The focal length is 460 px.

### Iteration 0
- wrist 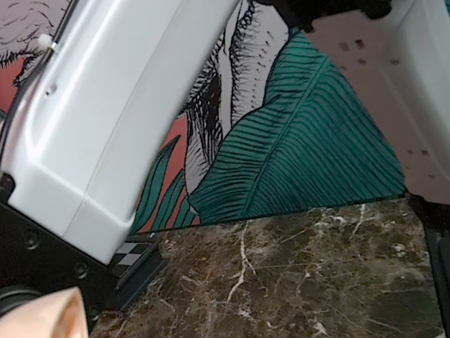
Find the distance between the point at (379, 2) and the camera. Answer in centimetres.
26.4 cm

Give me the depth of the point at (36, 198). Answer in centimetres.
14.3 cm

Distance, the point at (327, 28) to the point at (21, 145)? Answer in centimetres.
20.7 cm


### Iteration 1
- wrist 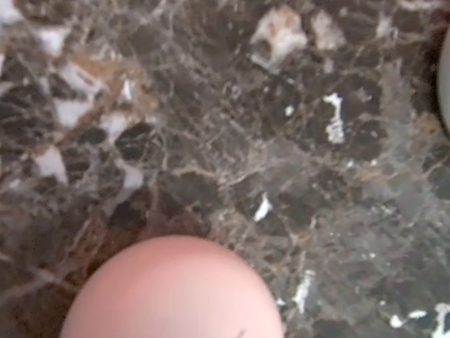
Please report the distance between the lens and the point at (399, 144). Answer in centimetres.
14.5 cm

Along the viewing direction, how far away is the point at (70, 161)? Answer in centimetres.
9.2 cm

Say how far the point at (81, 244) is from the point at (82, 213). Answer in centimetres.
0.6 cm

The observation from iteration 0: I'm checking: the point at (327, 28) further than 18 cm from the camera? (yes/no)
yes

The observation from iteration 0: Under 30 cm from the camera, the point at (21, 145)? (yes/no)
yes

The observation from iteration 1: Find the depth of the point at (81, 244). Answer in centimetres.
9.3 cm

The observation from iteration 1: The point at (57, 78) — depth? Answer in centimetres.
9.2 cm

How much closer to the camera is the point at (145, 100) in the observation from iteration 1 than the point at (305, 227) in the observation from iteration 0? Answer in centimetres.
59.8 cm

